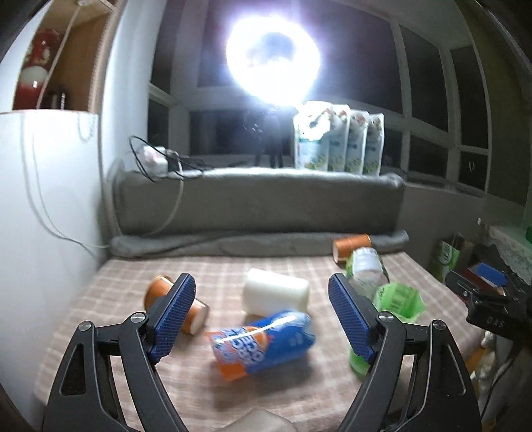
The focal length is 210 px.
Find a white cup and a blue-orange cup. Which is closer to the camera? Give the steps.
White cup: pixel (276, 296), depth ≈ 27.2 cm
Blue-orange cup: pixel (263, 346), depth ≈ 19.1 cm
Comparison: 19.1 < 27.2
Closer to the camera: blue-orange cup
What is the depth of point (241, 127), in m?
1.15
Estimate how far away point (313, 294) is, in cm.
35.6
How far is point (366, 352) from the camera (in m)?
0.06
